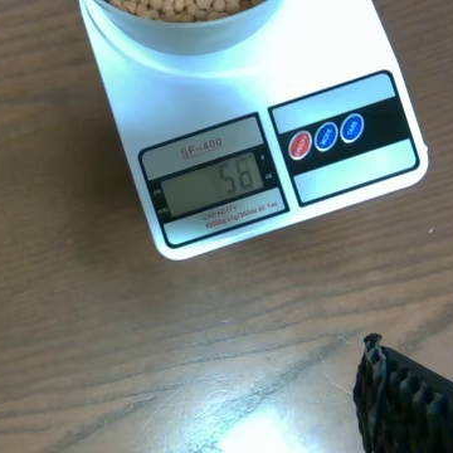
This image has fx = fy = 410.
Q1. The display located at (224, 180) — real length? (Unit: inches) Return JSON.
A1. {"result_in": 2.0}

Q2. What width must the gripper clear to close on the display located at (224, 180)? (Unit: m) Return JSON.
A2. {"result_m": 0.020}

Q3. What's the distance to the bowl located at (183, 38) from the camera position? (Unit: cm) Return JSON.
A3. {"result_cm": 18.5}

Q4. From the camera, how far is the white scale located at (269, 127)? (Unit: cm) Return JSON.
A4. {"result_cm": 21.6}

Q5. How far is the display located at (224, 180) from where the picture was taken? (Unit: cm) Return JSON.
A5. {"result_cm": 21.7}

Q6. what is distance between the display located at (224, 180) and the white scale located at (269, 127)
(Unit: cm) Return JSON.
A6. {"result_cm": 3.7}

